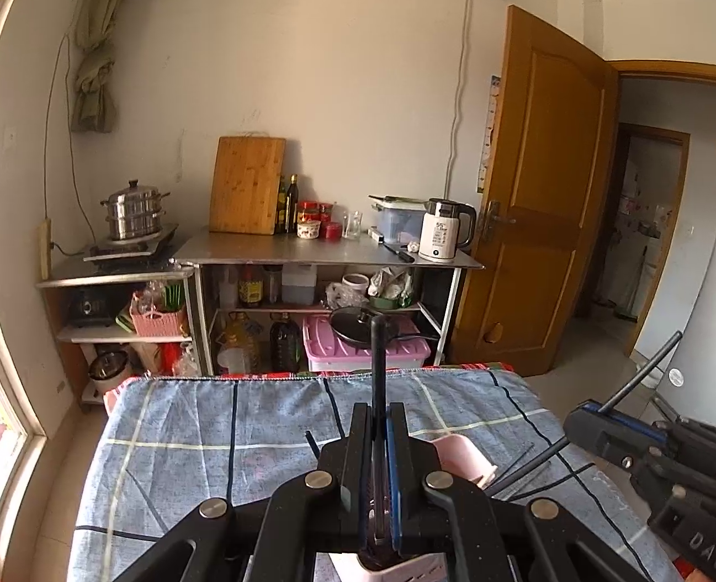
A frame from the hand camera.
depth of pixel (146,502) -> It's about 30 centimetres away.
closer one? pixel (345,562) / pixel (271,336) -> Pixel (345,562) is nearer.
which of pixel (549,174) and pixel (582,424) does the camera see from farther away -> Farther: pixel (549,174)
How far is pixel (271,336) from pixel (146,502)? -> About 136 centimetres.
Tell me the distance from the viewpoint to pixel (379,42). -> Close to 130 centimetres.
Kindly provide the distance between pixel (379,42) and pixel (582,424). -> Close to 172 centimetres.
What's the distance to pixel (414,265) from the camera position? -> Maybe 123 centimetres.
